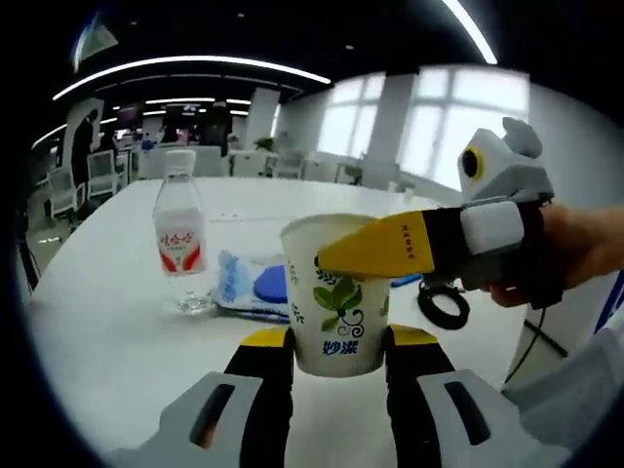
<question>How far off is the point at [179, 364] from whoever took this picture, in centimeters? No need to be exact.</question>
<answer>about 13 centimeters</answer>
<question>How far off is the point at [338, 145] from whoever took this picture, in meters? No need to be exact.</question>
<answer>about 3.74 meters</answer>
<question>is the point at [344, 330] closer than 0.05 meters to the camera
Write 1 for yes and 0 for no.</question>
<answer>0</answer>
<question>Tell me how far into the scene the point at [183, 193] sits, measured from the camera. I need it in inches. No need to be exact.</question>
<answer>about 6 inches</answer>
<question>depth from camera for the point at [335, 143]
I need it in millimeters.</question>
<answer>about 3814 millimeters</answer>
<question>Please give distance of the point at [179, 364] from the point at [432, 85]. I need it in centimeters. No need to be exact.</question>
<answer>about 331 centimeters</answer>
